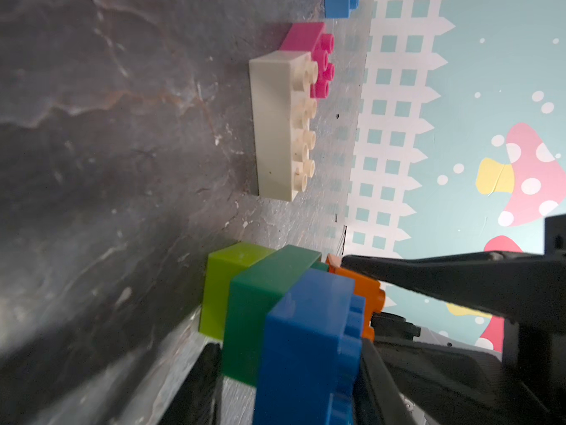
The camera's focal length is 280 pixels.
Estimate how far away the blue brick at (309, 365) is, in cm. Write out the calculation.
Actual size ≈ 2.9 cm
Edges: (261, 359), (357, 371)
Apparent size = sqrt((357 - 261)^2 + (371 - 359)^2) = 97 px
Depth = focal length * actual size / apparent size = 280 * 2.9 / 97 = 8.4 cm
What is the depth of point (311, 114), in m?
0.145
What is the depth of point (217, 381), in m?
0.087
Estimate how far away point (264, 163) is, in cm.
14.6
